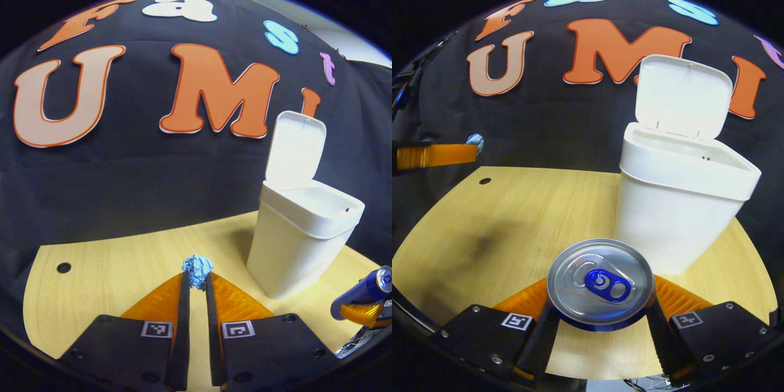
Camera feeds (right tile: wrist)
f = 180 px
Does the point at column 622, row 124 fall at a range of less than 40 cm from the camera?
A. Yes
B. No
B.
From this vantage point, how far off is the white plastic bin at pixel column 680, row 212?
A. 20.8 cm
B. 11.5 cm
A.
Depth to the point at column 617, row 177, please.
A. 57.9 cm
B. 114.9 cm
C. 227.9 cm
A.
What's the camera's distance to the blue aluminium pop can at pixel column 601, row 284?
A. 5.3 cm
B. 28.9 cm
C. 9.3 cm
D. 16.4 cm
C.
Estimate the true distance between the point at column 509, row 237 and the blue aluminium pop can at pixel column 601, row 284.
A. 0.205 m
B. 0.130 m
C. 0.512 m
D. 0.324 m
D.
